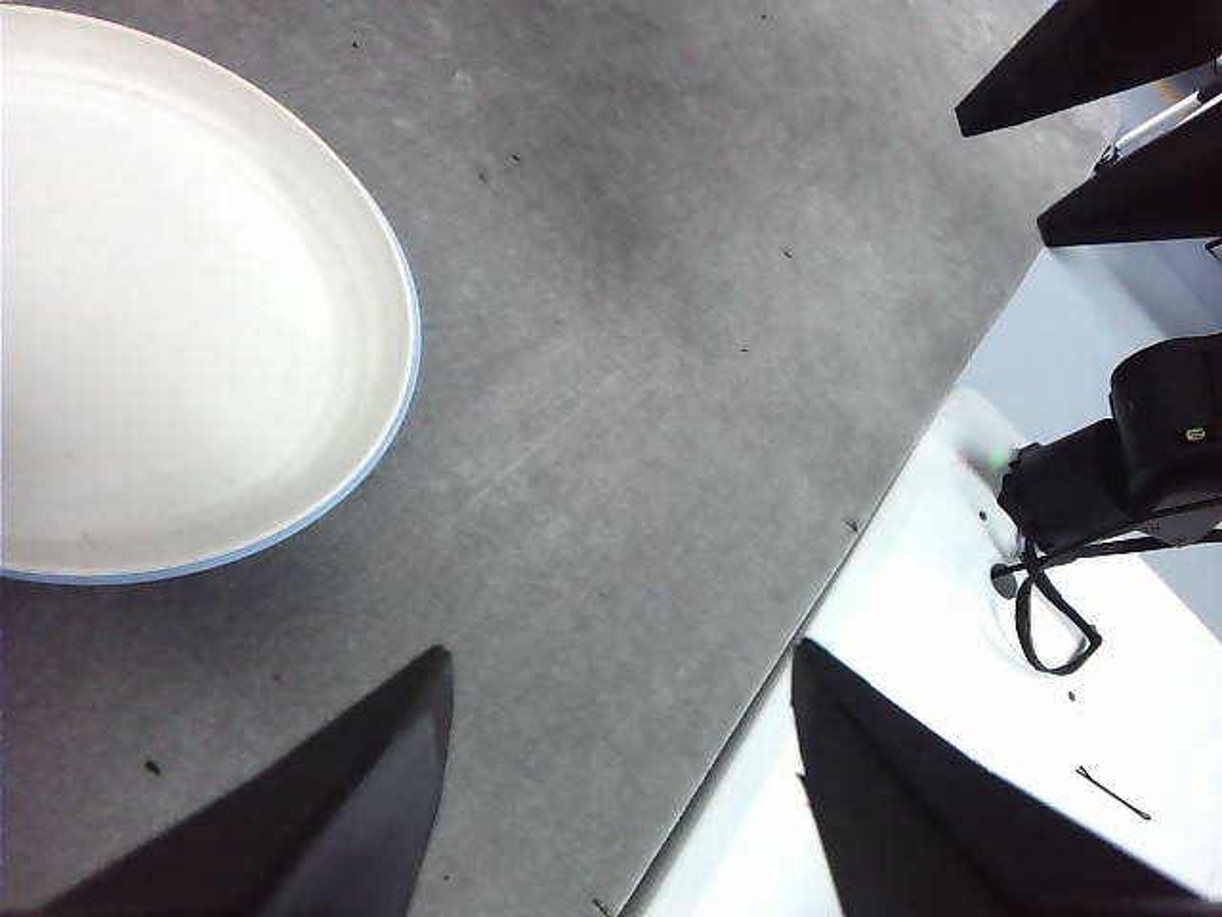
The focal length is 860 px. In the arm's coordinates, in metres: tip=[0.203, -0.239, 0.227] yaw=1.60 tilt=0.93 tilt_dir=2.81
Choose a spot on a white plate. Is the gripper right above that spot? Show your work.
White plate: at (210, 319)
Spot straight below the gripper: (366, 819)
Gap right in the picture ≈ -0.080 m
Gap up in the picture ≈ 0.160 m
Picture right, in the arm's axes = (cos(yaw), sin(yaw)) = (cos(1.60), sin(1.60)) = (-0.029, 1.000)
Picture up, in the arm's axes = (-sin(yaw), cos(yaw)) = (-1.000, -0.029)
Move = gap right * picture right + gap up * picture up = -0.080 * (-0.029, 1.000) + 0.160 * (-1.000, -0.029) = (-0.158, -0.085) m
Goal = tip + move = (0.203, -0.239) + (-0.158, -0.085) = (0.045, -0.324) m
Distance to move = sqrt((-0.158)^2 + (-0.085)^2) = 0.179 m
Lined up (within 0.02 m)? 0.179 >= 0.02, so no
